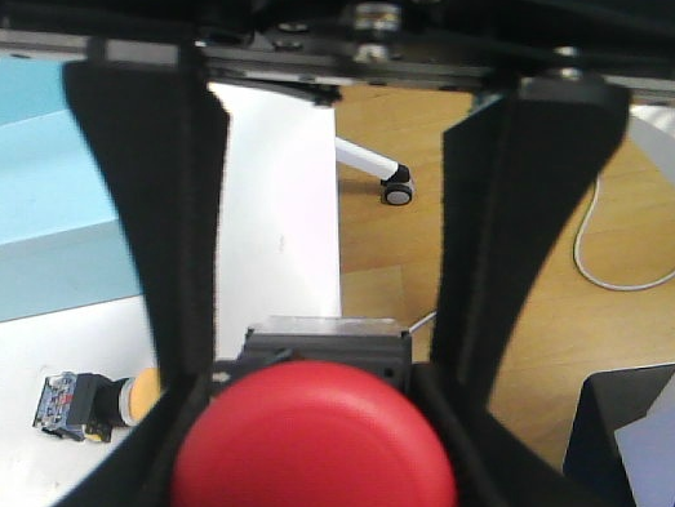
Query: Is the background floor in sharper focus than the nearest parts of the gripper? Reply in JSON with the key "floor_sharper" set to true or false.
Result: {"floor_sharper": true}
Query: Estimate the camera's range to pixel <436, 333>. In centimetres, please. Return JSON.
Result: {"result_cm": 13.9}
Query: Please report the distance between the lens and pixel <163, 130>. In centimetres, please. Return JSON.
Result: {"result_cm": 10.9}
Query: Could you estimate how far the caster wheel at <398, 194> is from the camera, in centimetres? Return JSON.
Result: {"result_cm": 143.5}
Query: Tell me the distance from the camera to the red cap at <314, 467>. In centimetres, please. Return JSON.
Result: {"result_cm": 8.0}
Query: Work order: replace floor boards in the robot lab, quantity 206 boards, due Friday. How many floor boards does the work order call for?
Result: The work order calls for 206 boards.
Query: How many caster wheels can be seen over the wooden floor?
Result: Just one
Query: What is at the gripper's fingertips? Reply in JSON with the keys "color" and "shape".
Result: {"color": "red", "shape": "rounded"}
